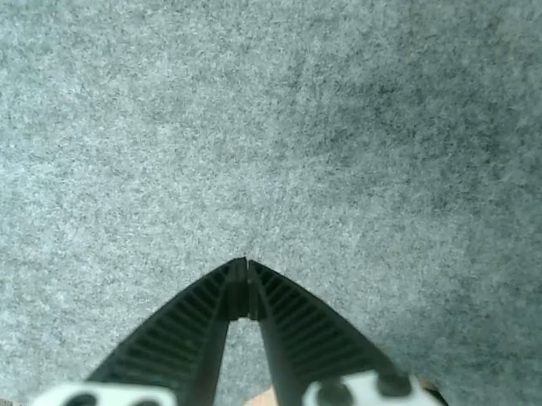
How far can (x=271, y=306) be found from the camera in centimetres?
10.3

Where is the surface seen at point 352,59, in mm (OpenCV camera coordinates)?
(38, -68, 182)

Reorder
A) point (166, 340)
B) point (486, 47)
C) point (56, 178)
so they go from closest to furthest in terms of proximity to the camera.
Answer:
point (166, 340)
point (486, 47)
point (56, 178)

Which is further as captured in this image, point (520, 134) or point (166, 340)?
point (520, 134)

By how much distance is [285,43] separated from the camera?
0.182 meters

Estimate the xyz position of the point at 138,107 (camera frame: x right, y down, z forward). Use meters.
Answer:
(-0.066, -0.048, 0.193)

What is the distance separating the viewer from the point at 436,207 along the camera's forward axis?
0.198 m

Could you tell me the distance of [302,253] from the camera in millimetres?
207

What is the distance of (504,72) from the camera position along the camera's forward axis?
0.180 meters

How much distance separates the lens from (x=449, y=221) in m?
0.200

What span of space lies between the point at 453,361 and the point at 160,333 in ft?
0.631

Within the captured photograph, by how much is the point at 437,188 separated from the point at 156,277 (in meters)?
0.158

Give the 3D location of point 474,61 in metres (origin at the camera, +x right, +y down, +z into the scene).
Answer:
(0.094, -0.065, 0.180)

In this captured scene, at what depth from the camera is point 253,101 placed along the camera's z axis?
18.9 cm

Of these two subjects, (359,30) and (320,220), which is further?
(320,220)

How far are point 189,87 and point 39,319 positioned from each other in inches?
6.40

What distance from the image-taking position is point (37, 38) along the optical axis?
18.7 centimetres

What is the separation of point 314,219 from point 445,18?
0.111 m

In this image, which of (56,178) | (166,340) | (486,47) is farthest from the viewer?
(56,178)

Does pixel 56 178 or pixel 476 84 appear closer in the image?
pixel 476 84

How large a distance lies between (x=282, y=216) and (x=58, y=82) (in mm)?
131

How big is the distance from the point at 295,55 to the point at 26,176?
0.506 feet

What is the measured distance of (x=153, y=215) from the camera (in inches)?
8.13
